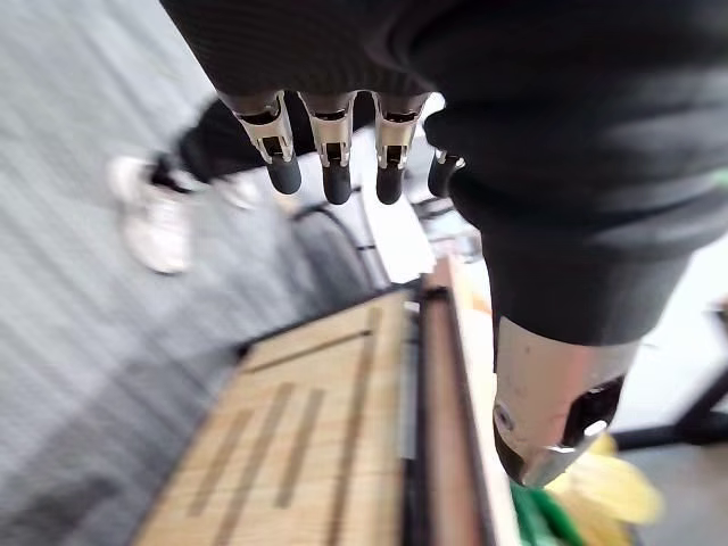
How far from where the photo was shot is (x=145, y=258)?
75.2cm

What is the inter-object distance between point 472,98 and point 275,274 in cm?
112.7

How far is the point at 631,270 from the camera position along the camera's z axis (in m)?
0.061

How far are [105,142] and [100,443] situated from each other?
60.6 centimetres

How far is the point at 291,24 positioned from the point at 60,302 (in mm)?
771

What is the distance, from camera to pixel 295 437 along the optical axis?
53.9 centimetres

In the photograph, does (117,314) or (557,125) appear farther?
(117,314)

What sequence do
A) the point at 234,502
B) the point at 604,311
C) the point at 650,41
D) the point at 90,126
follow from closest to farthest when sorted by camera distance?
the point at 650,41, the point at 604,311, the point at 234,502, the point at 90,126

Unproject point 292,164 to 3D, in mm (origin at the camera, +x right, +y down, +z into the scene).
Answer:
(-39, -57, 167)

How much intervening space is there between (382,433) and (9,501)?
1.775ft

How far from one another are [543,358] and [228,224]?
3.464ft

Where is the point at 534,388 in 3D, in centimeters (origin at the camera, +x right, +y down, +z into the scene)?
(4.6, 3.0, 9.9)

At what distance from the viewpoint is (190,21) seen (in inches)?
2.63

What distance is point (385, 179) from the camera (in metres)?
0.179

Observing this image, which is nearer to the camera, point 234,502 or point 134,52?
point 234,502

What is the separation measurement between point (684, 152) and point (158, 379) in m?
0.861

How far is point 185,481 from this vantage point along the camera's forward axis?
1.972ft

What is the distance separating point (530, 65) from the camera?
0.155 feet

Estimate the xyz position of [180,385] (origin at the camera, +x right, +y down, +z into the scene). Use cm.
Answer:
(-42.2, 22.2, 75.8)

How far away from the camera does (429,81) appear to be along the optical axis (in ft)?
0.199

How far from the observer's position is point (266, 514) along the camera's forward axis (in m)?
0.457

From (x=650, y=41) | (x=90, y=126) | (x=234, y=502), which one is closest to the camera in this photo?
(x=650, y=41)

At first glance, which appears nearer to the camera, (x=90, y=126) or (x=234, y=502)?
(x=234, y=502)
